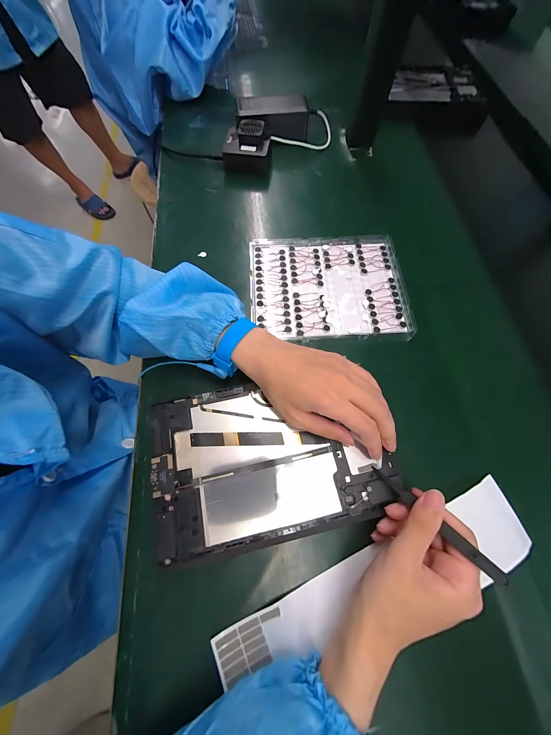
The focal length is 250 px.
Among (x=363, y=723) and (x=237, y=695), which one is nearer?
(x=363, y=723)

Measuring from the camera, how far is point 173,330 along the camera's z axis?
0.845 feet

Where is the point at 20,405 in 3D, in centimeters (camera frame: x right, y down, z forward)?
(-20.9, 3.1, 20.5)

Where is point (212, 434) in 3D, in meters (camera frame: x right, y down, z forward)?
(-0.066, 0.070, 0.262)

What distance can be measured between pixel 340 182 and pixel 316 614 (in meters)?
0.61

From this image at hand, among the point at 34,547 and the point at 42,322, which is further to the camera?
the point at 42,322

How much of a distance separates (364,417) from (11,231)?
14.02 inches

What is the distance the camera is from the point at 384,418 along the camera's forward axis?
22.5cm

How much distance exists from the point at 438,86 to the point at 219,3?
0.47 m

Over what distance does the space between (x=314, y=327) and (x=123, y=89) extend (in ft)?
2.28

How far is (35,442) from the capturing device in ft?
0.63

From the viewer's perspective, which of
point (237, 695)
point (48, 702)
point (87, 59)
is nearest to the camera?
point (237, 695)

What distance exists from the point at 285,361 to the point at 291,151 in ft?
1.45

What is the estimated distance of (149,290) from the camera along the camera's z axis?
255 millimetres

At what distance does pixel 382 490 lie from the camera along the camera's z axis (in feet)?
0.80

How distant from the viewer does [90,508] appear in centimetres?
26.7

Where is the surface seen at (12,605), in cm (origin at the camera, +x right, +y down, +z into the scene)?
(-18.5, 16.7, 17.7)

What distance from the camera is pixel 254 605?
0.23 meters

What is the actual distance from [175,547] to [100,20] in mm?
942

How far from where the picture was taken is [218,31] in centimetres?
47.3

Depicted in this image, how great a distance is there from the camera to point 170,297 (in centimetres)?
26.7

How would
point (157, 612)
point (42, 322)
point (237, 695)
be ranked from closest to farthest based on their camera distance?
1. point (237, 695)
2. point (157, 612)
3. point (42, 322)

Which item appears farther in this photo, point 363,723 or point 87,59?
point 87,59
